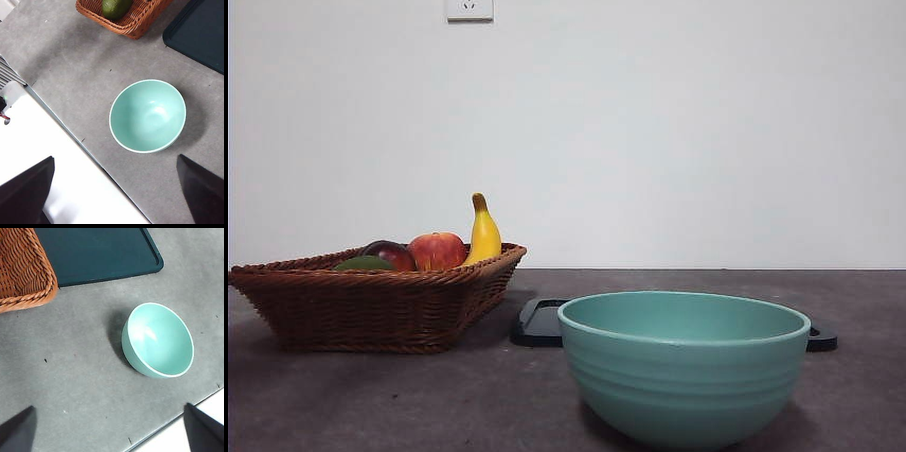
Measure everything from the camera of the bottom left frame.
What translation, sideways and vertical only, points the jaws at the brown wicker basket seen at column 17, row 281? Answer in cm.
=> left 12.7 cm; up 2.5 cm
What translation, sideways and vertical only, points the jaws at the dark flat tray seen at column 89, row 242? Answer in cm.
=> left 3.9 cm; up 7.6 cm
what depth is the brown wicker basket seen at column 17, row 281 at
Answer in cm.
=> ~36.9 cm
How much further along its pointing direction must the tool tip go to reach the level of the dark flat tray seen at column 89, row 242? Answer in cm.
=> ~41.5 cm
